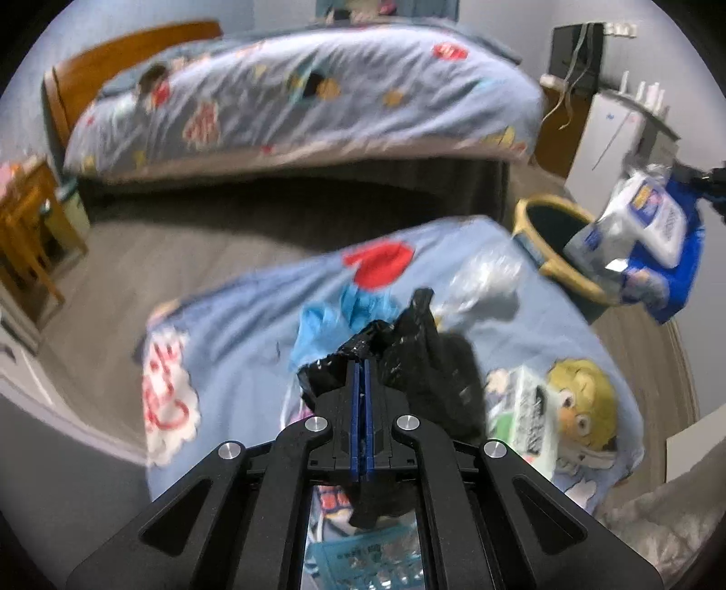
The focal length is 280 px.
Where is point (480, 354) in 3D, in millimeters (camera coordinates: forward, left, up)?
(265, -120, -56)

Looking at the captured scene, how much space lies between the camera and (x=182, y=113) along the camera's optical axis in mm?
554

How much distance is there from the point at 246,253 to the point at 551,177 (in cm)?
152.5

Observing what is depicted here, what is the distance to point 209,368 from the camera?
23.6 centimetres

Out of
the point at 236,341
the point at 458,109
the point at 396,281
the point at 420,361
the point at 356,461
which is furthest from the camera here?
the point at 458,109

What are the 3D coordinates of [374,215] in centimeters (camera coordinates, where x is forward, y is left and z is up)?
(79.1, -3.3, 24.6)

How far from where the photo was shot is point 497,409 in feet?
0.66

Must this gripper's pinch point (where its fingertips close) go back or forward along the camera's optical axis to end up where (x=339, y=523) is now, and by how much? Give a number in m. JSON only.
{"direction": "forward", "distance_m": 0.021}

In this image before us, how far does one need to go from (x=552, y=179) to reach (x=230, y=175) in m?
1.50

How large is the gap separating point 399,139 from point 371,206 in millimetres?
352

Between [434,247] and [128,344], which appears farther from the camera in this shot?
[128,344]

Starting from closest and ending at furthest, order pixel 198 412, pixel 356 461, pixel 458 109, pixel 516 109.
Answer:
1. pixel 356 461
2. pixel 198 412
3. pixel 516 109
4. pixel 458 109

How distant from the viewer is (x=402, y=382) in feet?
0.39

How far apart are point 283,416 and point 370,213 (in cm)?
68.3

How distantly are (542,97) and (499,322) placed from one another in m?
0.48

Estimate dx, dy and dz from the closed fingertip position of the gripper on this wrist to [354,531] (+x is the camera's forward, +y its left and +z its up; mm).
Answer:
(15, 6, -126)

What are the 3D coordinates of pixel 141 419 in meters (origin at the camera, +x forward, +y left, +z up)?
(0.402, 0.460, -0.248)

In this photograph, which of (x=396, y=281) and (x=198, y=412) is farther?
(x=396, y=281)

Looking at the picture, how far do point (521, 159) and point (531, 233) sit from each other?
0.15 meters

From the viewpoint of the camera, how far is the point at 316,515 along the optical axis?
0.542 feet

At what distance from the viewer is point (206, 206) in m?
0.83

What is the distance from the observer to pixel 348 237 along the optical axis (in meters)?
0.73

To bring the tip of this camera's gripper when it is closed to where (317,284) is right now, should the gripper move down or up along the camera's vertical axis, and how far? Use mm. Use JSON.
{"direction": "up", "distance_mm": 51}

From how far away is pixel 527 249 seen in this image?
1.135ft

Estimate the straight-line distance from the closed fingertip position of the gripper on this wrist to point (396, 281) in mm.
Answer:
201

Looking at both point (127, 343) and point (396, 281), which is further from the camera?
point (127, 343)

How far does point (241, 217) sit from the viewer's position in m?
0.79
